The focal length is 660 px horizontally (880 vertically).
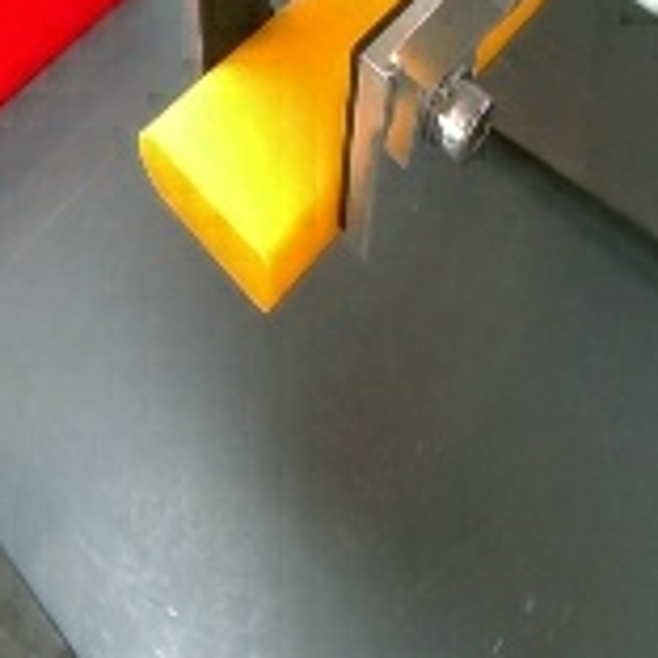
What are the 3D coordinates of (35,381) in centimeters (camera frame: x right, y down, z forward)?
(-10.2, 1.4, 22.2)

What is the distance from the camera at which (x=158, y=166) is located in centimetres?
13.4

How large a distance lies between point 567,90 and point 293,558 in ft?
0.54

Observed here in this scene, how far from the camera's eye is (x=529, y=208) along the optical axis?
0.26 m

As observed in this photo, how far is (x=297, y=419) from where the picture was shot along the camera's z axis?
22.1 centimetres

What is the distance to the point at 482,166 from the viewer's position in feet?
0.88

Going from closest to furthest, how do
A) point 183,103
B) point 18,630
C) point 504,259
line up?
point 183,103 → point 18,630 → point 504,259

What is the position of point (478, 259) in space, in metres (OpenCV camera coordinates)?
(0.055, -0.020, 0.249)

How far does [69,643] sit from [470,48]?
16.5 cm

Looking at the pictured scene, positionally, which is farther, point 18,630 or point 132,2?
point 132,2

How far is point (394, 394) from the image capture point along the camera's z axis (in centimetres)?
22.6

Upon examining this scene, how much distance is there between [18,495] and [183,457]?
0.05m

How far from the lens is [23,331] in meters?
0.23

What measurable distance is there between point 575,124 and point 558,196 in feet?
0.07

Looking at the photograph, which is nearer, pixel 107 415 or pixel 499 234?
pixel 107 415

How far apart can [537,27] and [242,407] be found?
155 millimetres

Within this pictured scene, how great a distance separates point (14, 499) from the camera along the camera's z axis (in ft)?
0.67

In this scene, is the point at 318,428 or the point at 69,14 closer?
the point at 318,428

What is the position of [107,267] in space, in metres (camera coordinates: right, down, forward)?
(-0.083, -0.017, 0.241)

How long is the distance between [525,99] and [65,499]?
0.655 ft

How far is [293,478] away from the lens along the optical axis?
8.38 inches

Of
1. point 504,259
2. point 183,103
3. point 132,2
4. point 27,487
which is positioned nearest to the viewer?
point 183,103

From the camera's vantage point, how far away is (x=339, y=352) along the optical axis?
231mm
